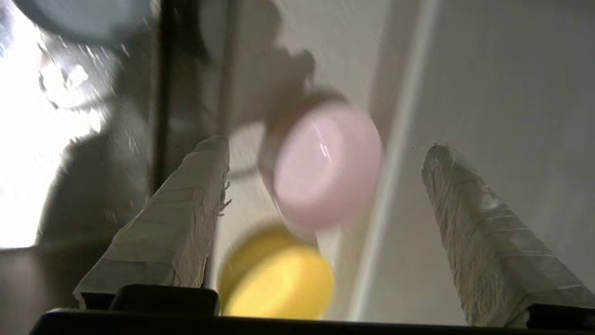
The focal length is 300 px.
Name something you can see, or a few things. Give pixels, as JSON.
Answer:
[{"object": "yellow-green bowl", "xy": [278, 279]}, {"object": "pale pink bowl", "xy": [325, 167]}, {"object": "counter", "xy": [302, 56]}]

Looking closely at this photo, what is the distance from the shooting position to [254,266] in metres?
0.287
